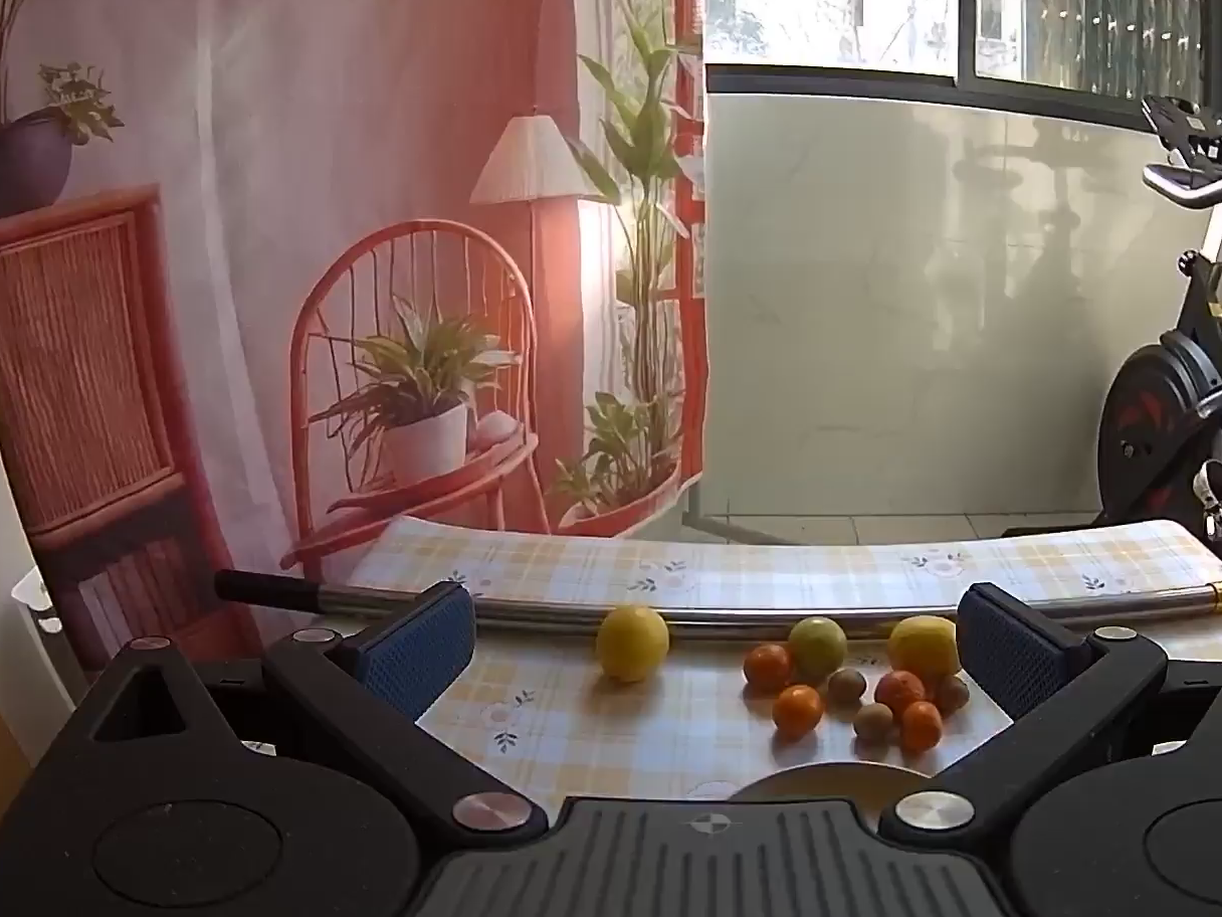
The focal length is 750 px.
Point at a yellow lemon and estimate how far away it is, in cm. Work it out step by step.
Location: (634, 637)
Opposite edges: (632, 604), (632, 682)
Size in pixels = 682 - 604 = 78 px
Actual size ≈ 6.1 cm
Depth = focal length · actual size / size in pixels = 750 · 6.1 / 78 = 58.7 cm
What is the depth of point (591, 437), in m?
1.256
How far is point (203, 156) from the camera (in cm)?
58.2
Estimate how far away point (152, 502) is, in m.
0.593
